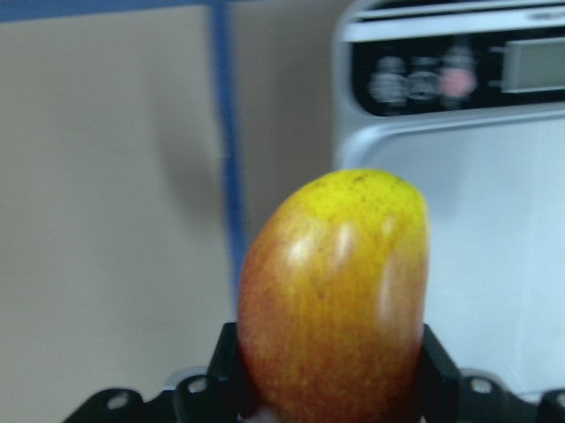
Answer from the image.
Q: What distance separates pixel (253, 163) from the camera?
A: 8.6 in
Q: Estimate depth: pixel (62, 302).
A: 9.5 in
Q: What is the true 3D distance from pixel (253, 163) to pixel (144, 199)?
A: 2.4 in
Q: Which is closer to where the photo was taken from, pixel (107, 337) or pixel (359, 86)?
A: pixel (359, 86)
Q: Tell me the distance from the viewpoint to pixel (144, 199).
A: 8.6 in
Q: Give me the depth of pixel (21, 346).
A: 9.8 in
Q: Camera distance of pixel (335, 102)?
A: 8.2 in
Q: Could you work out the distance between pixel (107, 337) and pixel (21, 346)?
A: 2.1 in
